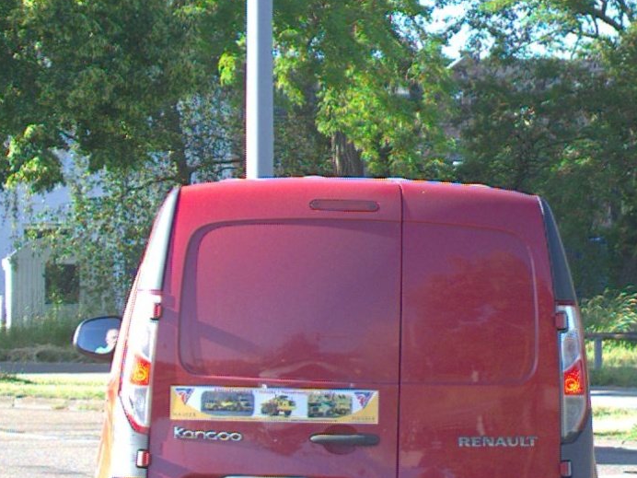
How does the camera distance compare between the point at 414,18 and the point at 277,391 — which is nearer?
the point at 277,391

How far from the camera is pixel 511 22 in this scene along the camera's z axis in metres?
56.6

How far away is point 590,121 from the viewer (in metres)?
55.0

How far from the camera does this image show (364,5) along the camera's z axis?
146 feet

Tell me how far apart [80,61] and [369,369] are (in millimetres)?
34502

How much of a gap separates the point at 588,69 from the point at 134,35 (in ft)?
58.1

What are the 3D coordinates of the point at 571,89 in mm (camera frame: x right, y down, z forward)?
(4411, -2584, 55121)

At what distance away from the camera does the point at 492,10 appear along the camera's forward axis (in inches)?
2202

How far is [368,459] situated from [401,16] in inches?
1433

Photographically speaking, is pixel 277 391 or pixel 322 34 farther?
pixel 322 34

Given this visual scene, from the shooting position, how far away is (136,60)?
40.6 meters

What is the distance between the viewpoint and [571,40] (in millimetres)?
55194

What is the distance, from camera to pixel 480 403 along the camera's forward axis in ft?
33.7

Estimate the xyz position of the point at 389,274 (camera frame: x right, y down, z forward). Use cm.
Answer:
(23, 12, 1031)

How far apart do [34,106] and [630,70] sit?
2111cm

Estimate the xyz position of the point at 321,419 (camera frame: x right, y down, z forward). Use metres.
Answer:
(0.01, 0.58, 10.26)

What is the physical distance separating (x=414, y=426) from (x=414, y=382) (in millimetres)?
145

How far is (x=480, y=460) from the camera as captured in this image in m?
10.3

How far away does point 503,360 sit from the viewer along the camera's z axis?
33.8 ft

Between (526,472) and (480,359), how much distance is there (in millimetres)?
396
